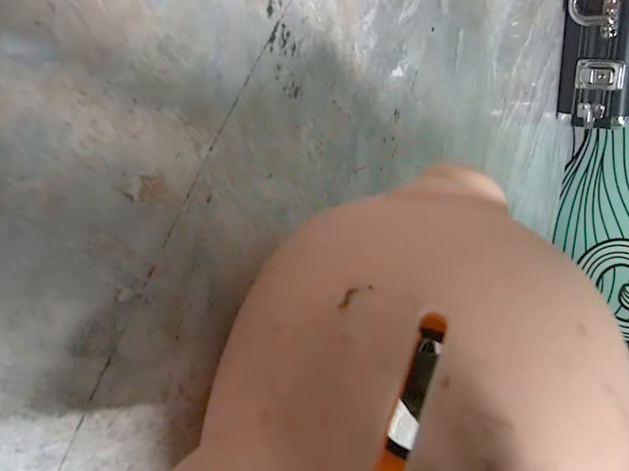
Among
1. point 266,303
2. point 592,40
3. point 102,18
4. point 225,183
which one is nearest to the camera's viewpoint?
point 102,18

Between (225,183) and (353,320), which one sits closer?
(353,320)

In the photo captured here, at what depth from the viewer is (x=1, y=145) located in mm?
98

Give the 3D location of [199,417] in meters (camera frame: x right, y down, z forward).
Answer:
(-0.033, 0.047, 0.161)

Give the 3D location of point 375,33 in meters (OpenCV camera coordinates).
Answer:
(0.023, -0.074, 0.215)

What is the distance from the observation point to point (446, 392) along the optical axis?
0.106m

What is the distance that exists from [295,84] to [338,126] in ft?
0.107

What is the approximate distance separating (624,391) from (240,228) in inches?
3.90

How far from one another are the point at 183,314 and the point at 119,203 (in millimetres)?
37

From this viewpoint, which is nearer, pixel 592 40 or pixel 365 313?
pixel 365 313

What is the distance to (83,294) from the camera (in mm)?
119

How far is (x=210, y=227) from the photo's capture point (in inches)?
5.98

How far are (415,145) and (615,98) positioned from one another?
1.249 ft

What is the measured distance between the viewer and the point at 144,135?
0.126 metres

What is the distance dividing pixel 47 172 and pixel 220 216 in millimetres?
55

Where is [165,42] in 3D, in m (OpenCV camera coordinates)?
(-0.035, -0.042, 0.127)

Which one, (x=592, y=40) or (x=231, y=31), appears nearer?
(x=231, y=31)

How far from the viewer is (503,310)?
0.112m

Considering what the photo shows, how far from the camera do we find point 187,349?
152 mm

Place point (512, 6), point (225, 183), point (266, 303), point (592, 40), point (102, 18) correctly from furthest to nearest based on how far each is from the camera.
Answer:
point (592, 40)
point (512, 6)
point (225, 183)
point (266, 303)
point (102, 18)

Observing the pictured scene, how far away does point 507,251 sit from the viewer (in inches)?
4.81

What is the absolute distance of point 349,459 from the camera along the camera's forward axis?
0.349 ft

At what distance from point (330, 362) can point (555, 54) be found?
0.516 m
